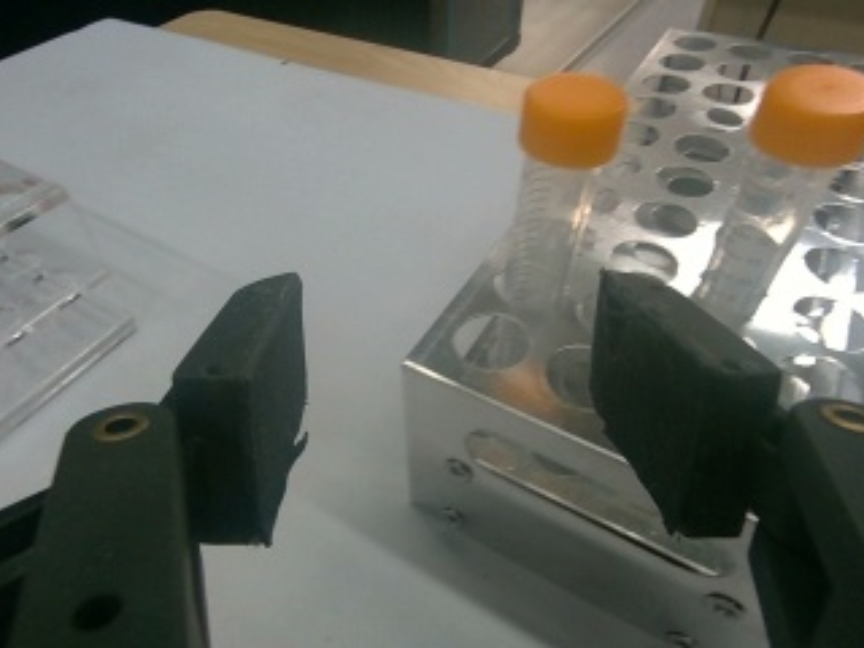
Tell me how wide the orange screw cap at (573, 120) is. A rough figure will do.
0.02 meters
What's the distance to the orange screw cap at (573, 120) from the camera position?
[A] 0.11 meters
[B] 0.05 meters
A
